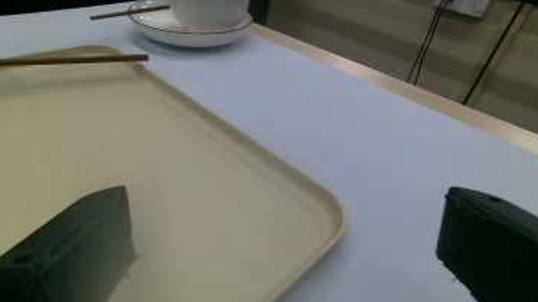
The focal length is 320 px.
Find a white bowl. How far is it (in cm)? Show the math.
Pixel: (210, 15)
Endpoints: (176, 15), (245, 15)
Apparent span = 245 - 176 = 69 px
True span ~ 9.2 cm
Depth = focal length * true span / apparent span = 320 * 9.2 / 69 = 42.7 cm
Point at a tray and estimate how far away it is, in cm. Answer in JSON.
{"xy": [62, 131], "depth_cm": 27.2}
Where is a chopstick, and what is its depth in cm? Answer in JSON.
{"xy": [124, 58], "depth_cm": 34.3}
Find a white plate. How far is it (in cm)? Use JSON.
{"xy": [170, 33], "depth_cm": 40.2}
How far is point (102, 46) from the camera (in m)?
0.388
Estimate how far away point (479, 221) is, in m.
0.076
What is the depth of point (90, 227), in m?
0.067
